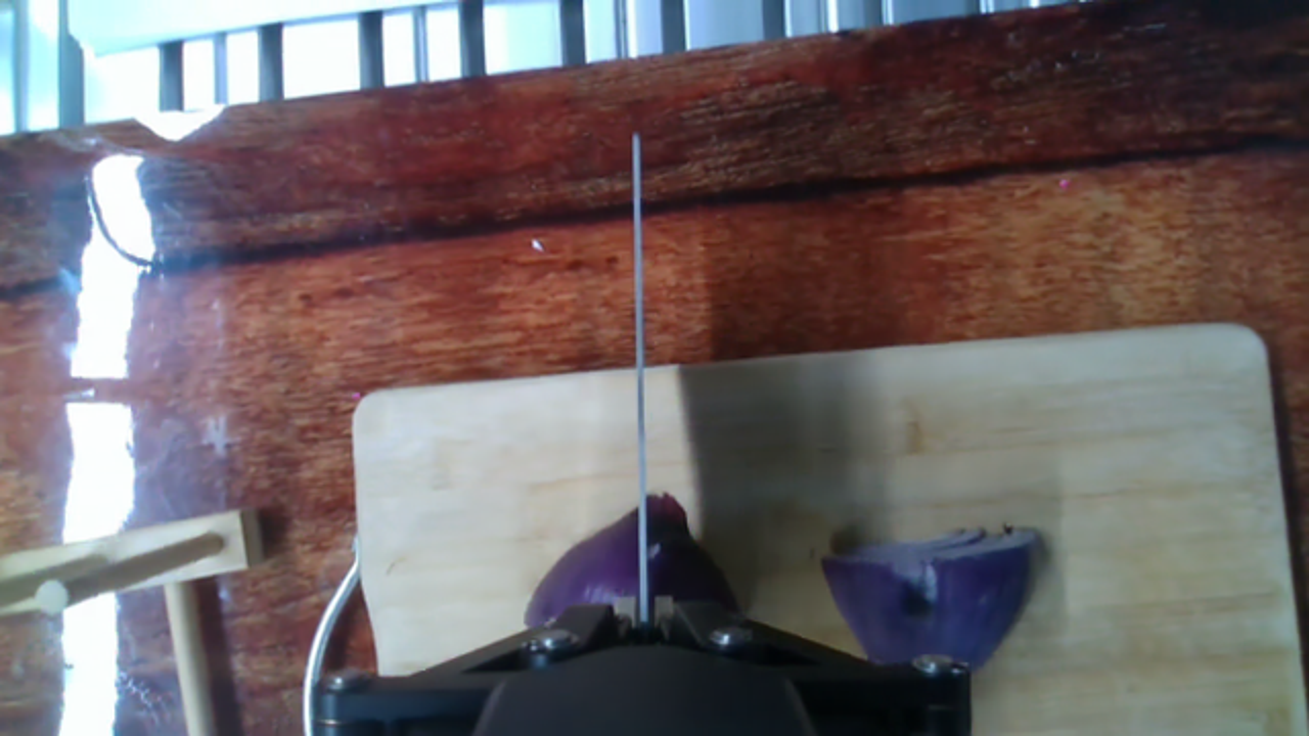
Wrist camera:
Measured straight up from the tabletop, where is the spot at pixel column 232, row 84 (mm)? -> ~0 mm
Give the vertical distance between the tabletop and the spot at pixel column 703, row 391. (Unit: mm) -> ~16 mm
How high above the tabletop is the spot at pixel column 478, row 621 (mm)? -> ~17 mm
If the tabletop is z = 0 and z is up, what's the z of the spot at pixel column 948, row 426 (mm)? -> ~17 mm
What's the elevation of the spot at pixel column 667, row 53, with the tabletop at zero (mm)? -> ~0 mm
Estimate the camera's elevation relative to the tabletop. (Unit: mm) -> ~355 mm
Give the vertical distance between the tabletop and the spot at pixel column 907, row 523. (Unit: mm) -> ~17 mm
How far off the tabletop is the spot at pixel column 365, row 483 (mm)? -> ~15 mm
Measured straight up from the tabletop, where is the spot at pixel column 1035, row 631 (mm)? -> ~16 mm
